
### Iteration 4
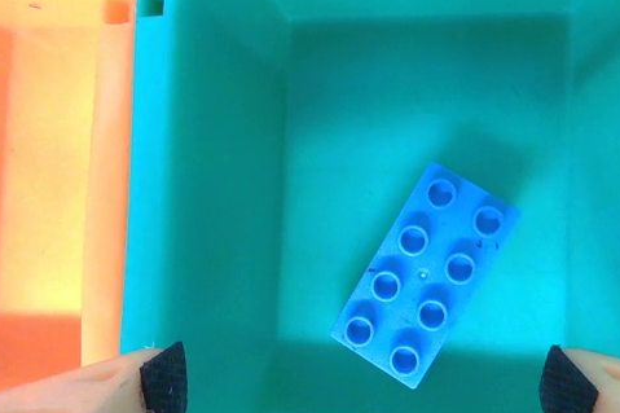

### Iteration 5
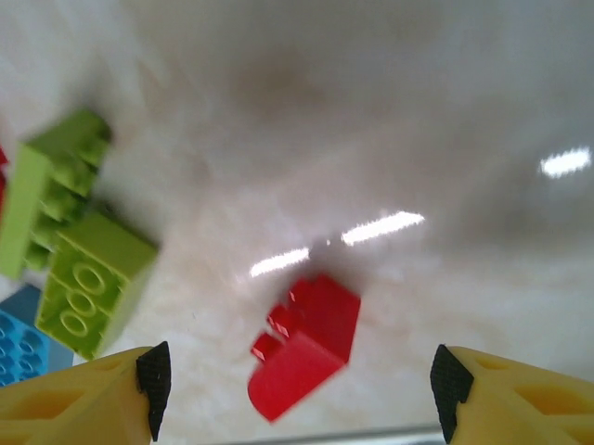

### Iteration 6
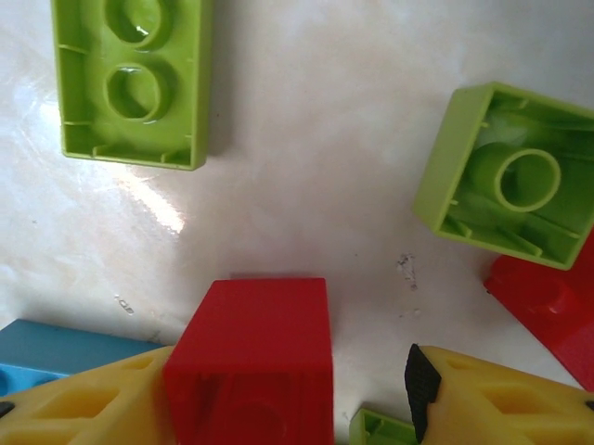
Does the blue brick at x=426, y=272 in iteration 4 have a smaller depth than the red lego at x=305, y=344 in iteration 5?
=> no
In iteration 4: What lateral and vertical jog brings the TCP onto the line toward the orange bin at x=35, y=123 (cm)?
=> 13.4 to the left / 0.3 up
